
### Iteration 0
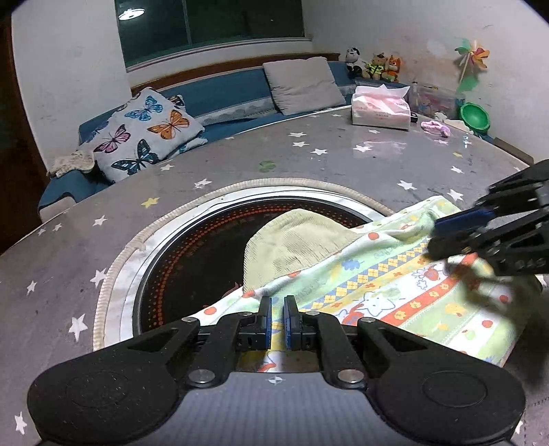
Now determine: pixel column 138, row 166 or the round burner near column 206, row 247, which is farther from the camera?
pixel column 138, row 166

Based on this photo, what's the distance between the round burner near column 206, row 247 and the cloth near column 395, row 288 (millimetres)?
171

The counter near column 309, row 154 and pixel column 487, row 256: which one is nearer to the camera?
pixel column 487, row 256


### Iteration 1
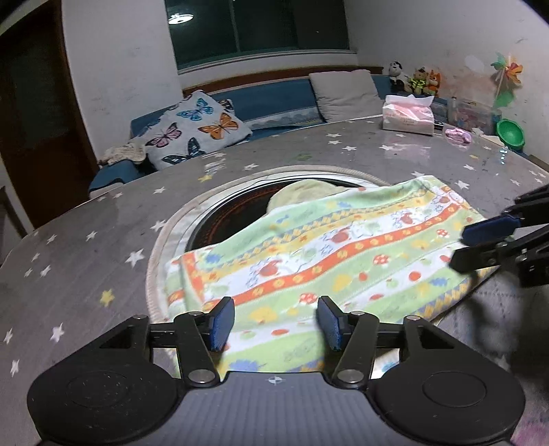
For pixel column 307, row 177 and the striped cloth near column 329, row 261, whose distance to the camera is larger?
pixel column 307, row 177

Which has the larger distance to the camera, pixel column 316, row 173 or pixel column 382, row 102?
pixel column 382, row 102

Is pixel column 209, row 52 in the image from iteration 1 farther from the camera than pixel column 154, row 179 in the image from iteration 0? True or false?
true

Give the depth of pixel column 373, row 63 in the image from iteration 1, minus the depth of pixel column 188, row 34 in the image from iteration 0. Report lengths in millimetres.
293

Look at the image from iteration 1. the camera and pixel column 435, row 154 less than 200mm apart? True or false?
false

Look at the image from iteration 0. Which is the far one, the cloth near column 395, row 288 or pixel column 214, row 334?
cloth near column 395, row 288

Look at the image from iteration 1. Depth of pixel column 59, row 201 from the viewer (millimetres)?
1532

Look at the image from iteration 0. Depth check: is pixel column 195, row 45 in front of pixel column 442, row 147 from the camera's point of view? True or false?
false

